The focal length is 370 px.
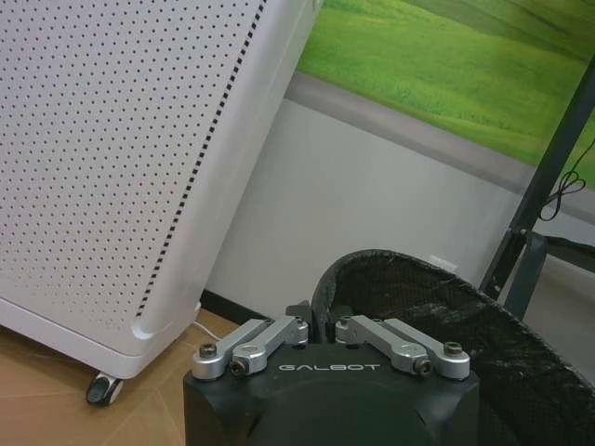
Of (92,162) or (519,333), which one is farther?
(92,162)

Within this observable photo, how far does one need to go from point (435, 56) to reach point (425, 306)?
0.952 meters

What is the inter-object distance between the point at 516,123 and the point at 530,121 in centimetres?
3.8

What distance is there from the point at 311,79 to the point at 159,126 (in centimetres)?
62.8

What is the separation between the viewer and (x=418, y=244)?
1077 mm

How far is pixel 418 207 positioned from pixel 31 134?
92.3cm

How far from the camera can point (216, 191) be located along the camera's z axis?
24.76 inches

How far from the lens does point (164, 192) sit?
57.4 centimetres

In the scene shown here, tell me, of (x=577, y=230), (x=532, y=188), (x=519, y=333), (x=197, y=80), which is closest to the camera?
(x=519, y=333)

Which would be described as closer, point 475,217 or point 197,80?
point 197,80

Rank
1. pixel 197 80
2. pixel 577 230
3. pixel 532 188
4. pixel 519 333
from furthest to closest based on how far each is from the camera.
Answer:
pixel 577 230
pixel 532 188
pixel 197 80
pixel 519 333

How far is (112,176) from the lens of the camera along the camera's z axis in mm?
578

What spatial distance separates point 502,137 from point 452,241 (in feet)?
1.071

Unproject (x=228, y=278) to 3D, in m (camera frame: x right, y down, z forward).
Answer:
(-0.219, 0.154, 1.136)

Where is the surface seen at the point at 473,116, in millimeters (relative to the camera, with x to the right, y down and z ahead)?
(497, -319, 1037)

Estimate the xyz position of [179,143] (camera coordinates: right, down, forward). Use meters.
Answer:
(-0.185, -0.132, 0.567)

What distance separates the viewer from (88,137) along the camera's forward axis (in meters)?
0.576

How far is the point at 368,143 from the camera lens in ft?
3.505

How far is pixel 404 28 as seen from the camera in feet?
3.399

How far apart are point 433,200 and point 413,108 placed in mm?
272

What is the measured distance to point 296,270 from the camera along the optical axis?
1.115 meters

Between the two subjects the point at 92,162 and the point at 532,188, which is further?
the point at 532,188

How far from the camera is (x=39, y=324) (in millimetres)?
604
